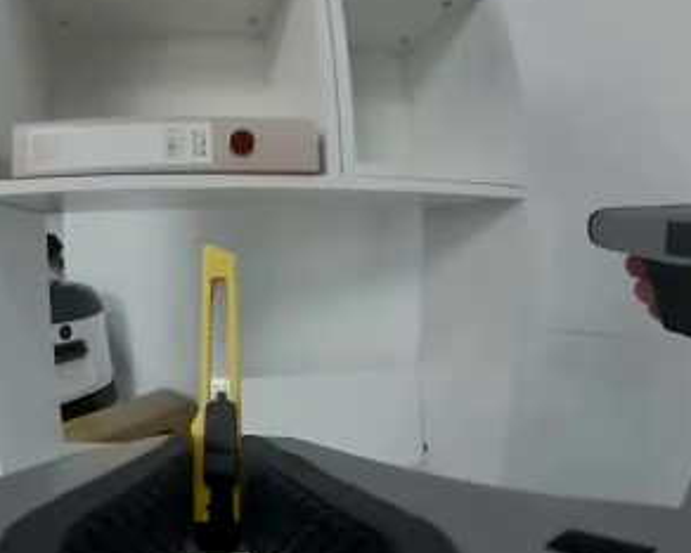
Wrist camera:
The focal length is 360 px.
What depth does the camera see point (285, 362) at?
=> 94.7 cm
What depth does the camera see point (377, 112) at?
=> 67.3 cm
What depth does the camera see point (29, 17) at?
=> 29.0 cm
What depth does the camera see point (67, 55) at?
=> 40.9 cm
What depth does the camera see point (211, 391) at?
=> 11.0 cm
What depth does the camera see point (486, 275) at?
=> 59.2 cm
